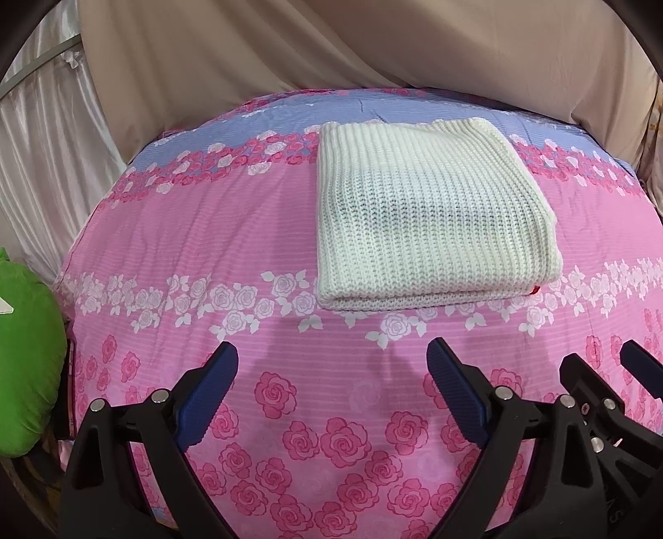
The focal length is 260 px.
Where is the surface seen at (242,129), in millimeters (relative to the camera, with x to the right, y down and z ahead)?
(-180, -289, 444)

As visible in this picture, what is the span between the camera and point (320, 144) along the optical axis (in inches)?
10.48

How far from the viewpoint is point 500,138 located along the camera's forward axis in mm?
211

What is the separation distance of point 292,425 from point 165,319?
0.177 meters

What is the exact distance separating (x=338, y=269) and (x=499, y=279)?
13.3cm

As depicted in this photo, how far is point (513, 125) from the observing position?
361mm

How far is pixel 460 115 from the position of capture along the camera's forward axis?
15.41 inches

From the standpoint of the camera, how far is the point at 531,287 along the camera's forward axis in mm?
173

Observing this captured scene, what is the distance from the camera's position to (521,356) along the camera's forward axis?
0.174 m

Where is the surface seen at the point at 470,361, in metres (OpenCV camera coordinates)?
(0.119, 0.077, 0.181)

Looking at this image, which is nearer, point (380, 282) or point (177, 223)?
point (380, 282)

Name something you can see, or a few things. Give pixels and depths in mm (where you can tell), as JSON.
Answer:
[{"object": "white knitted garment", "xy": [431, 212], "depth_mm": 191}, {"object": "green cushion", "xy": [25, 357]}, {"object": "pink rose-patterned bedcover", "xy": [207, 232], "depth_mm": 293}]

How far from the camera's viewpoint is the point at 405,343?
198 mm

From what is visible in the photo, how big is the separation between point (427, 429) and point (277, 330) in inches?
6.02

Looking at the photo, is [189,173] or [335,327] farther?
[189,173]

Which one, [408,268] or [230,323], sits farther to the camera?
[230,323]

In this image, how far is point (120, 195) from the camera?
1.356 ft

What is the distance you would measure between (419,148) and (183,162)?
1.435 ft
